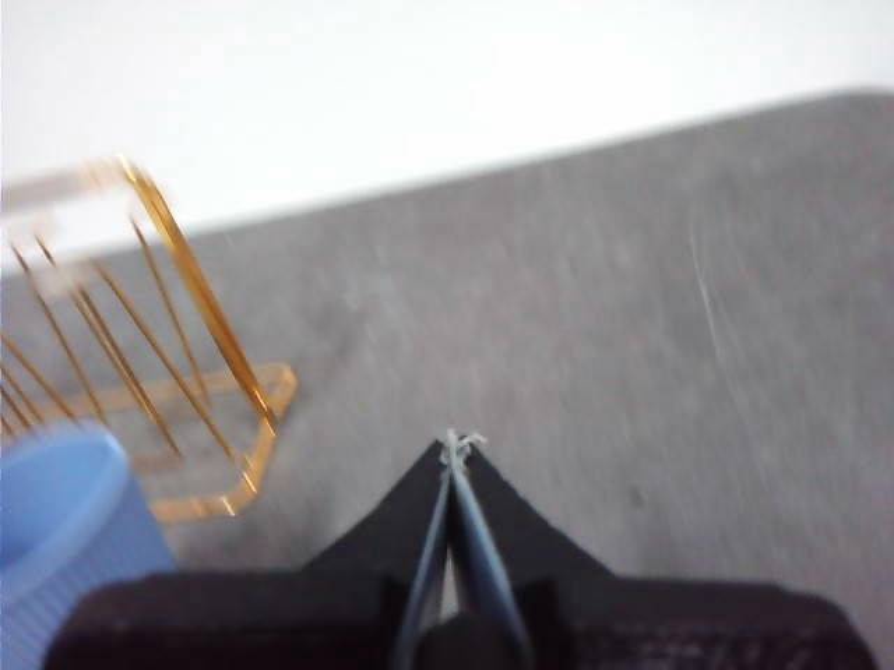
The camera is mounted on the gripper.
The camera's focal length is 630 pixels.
How far should the end effector advance along its axis to be level with the blue cup?
The forward distance from the fingertips along the gripper's axis to the blue cup is 58 millimeters.
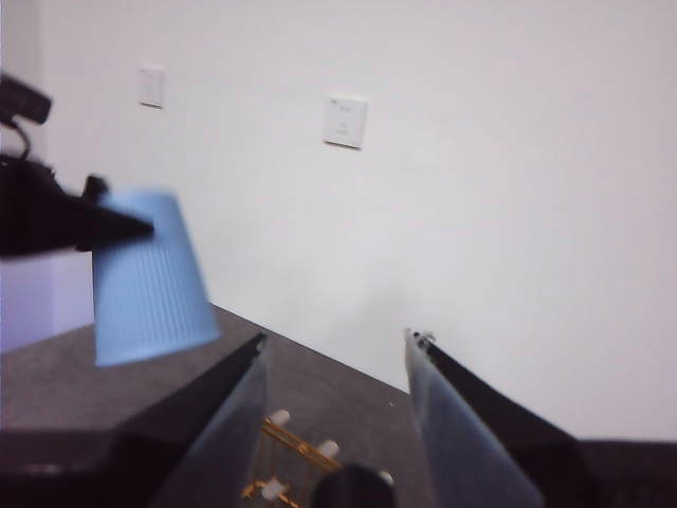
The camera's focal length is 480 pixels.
How far should the end effector advance along its axis to be level with the blue cup @ (153, 311)?
The forward distance from the fingertips along the gripper's axis to the blue cup @ (153, 311) is 177 millimeters.
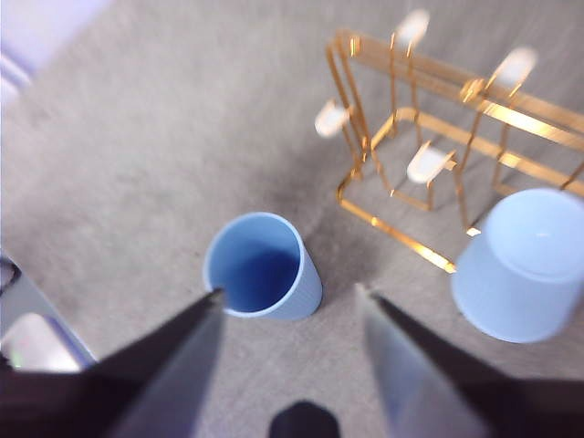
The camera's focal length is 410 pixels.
How far should the end effector advance along its axis to be level with the blue cup @ (517, 278)?
The forward distance from the fingertips along the gripper's axis to the blue cup @ (517, 278) is 85 millimeters.
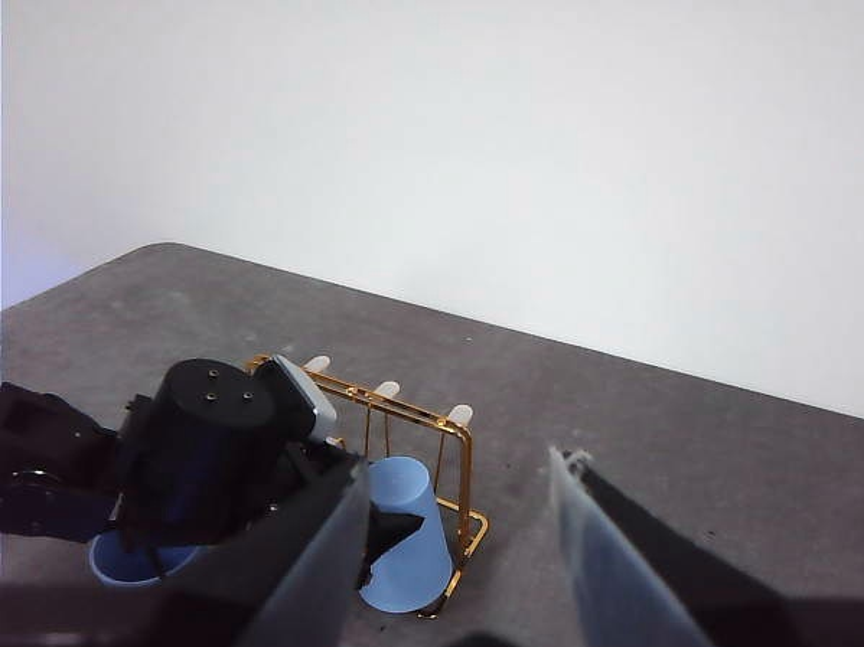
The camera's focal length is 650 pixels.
How far should the end effector advance along its axis to be level with the blue cup @ (411, 575)?
The forward distance from the fingertips along the gripper's axis to the blue cup @ (411, 575) is 306 millimeters.
